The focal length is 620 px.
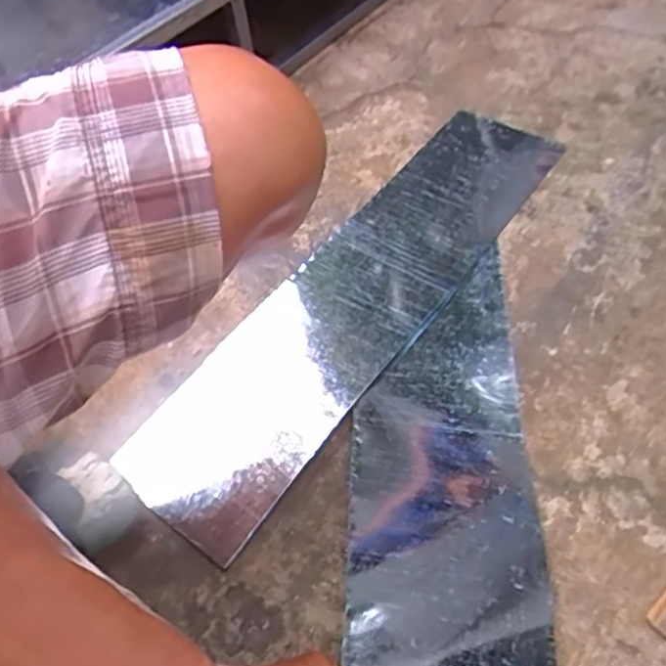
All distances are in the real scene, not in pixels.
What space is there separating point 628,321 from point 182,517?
1.398ft

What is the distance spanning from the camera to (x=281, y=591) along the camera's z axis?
1.494 feet

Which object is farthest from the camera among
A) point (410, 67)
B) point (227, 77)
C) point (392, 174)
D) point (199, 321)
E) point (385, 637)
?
point (410, 67)

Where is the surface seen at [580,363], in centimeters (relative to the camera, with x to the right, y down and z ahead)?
(21.8, 2.7, 55.0)

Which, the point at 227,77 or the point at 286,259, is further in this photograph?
the point at 286,259

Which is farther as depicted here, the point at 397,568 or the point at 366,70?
the point at 366,70

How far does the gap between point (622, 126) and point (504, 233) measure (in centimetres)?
22.2

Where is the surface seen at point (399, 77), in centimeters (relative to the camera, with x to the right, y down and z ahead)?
(9.1, -35.0, 85.6)

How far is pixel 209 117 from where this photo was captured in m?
0.294

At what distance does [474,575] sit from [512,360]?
8.29 inches

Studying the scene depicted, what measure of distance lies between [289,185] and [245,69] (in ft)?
0.202

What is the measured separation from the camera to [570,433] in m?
0.511

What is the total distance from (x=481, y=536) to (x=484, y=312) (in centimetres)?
22.8

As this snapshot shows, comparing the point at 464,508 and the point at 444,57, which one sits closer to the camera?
the point at 464,508

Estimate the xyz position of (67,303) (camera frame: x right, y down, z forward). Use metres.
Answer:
(-0.120, -0.013, 0.283)

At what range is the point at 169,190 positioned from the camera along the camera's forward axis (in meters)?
0.285

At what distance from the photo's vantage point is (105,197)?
279mm

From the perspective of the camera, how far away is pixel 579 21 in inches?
34.80

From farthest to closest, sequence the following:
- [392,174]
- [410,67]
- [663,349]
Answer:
1. [410,67]
2. [392,174]
3. [663,349]

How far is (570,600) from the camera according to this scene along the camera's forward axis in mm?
434

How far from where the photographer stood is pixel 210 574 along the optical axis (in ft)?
1.521

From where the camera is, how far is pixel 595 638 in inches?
16.49

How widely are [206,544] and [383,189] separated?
16.95 inches
